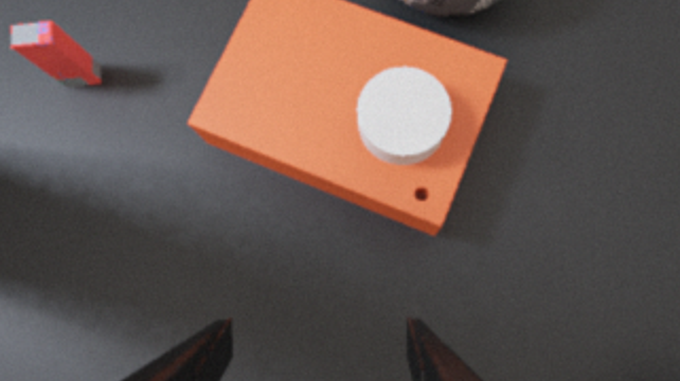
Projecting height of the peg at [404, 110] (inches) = 0.7
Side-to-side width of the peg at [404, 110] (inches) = 1.7
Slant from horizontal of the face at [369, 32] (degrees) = 0
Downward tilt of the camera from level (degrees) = 77
